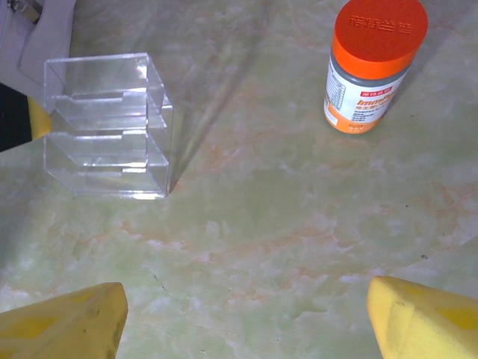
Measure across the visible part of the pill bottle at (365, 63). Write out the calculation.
Actual size ≈ 4.8 cm
Opposite edges: (329, 58), (406, 70)
Size in pixels = √((406 − 329)² + (70 − 58)²) = 78 px
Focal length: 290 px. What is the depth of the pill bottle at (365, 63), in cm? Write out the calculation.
Distance from the camera = focal length × actual size / size in pixels = 290 × 4.8 / 78 = 17.8 cm
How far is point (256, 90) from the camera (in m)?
0.299
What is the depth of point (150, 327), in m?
0.260
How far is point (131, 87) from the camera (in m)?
0.251
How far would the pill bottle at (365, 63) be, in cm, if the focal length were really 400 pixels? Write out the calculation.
Distance from the camera = focal length × actual size / size in pixels = 400 × 4.8 / 78 = 24.6 cm
